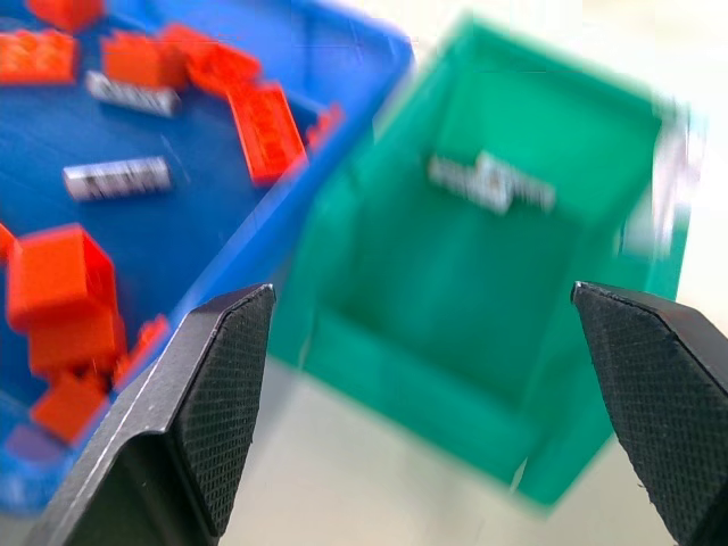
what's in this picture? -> a close-up from a gripper's camera shows a blue bin with red blocks and small silvery cylinders next to a green bin on a pale surface.
Is the green bin at column 455, row 297 nearer to the camera than the spot at pixel column 38, row 407, or the other way round? -> The spot at pixel column 38, row 407
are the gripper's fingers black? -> yes, both fingers are black.
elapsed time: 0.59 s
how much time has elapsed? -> 0.59 s
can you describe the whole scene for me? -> two bins sit side by side on a light surface, with a gripper's two textured fingers coming in from the lower corners. the blue one on the left holds red toy-like bricks and a few silvery cylinders, while the green one on the right is mostly empty apart from some small whitish-grey pieces. the picture is fairly blurry away from the gripper.
Is the spot at pixel column 382, row 73 nearer the camera than the spot at pixel column 61, row 261, or is it the reverse? -> The spot at pixel column 61, row 261
